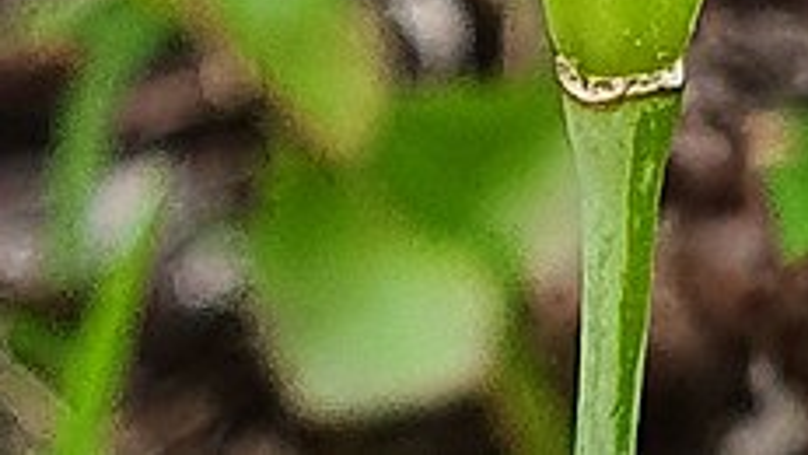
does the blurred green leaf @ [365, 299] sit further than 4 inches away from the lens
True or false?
true
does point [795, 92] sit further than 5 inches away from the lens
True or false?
true
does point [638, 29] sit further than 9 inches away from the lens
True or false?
false
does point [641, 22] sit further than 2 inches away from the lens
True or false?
true
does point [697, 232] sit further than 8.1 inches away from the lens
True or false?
false
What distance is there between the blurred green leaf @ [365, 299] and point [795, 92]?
about 2.1 centimetres
